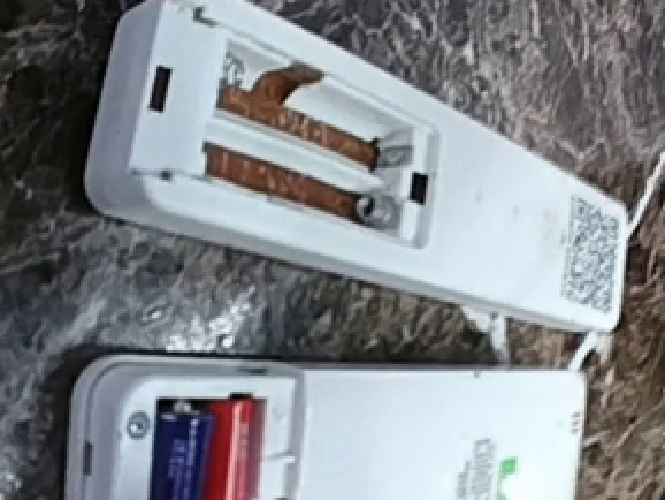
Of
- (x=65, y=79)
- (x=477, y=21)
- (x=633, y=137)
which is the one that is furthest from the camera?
(x=633, y=137)

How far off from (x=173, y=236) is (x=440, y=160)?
2.07 inches

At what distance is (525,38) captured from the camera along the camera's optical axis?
20.9 cm

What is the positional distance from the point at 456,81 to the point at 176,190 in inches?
3.92

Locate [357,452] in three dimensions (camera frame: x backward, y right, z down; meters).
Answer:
(-0.140, 0.005, 0.037)

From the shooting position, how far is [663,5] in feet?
0.939

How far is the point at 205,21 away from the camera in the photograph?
0.367 ft

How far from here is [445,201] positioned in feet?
0.491

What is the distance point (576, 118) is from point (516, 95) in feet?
0.109

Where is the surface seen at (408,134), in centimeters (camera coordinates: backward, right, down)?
(-14.8, 1.4, -2.2)

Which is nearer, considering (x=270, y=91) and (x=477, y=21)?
(x=270, y=91)

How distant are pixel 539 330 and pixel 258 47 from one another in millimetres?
130

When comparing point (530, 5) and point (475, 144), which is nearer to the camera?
point (475, 144)

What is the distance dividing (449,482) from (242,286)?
0.060 m

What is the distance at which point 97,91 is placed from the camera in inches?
4.79

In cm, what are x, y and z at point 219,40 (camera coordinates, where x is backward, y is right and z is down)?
(-11.4, -1.7, -3.1)

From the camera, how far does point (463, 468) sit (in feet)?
0.532

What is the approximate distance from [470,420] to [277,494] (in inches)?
2.05

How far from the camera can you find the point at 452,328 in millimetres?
186

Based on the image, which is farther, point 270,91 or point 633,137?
point 633,137

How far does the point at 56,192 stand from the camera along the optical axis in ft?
0.384

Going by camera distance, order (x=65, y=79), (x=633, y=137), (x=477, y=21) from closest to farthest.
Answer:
(x=65, y=79), (x=477, y=21), (x=633, y=137)

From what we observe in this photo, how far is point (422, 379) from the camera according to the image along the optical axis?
0.153 metres
